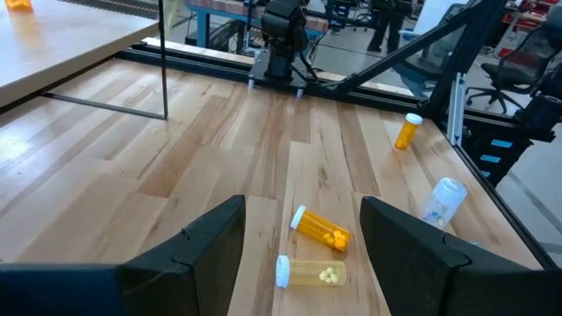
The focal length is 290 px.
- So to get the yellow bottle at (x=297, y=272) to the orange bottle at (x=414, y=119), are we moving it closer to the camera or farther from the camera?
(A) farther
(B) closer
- A
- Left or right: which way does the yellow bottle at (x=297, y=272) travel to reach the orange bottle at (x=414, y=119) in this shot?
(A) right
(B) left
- A
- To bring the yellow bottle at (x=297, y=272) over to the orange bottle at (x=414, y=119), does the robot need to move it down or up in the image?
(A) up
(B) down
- A
